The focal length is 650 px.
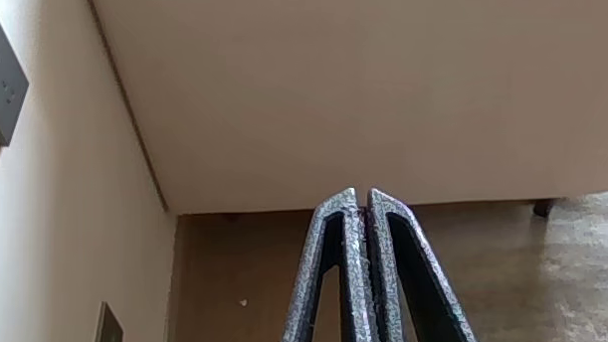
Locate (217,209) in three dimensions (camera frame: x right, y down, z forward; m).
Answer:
(-0.159, 0.073, 1.190)

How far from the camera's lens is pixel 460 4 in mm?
872

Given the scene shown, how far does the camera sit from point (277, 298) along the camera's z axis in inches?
49.02

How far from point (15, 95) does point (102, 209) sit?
0.27 m

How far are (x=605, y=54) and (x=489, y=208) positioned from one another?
19.02 inches

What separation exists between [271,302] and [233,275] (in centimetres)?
10.1

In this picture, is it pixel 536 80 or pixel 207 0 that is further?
pixel 536 80

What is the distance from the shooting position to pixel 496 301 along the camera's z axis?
121.9cm

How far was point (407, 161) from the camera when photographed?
1.10m

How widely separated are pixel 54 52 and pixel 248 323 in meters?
0.67

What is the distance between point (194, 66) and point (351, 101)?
0.24 metres

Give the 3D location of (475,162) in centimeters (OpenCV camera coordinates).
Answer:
(29.2, -1.1, 111.6)

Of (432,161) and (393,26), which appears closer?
(393,26)

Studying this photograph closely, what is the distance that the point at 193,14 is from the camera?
86.6 centimetres

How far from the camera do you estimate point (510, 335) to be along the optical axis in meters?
1.17

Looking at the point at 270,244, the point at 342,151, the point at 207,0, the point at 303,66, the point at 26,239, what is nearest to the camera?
the point at 26,239

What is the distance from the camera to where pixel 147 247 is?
3.463ft

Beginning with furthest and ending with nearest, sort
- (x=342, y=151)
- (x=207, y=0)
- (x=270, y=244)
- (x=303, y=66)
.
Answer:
(x=270, y=244)
(x=342, y=151)
(x=303, y=66)
(x=207, y=0)

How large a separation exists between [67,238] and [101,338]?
5.92 inches

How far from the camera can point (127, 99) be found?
3.245 ft

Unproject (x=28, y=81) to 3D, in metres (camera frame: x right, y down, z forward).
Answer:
(-0.258, -0.083, 0.621)

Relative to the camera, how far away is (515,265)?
4.156 ft

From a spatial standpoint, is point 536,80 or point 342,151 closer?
point 536,80
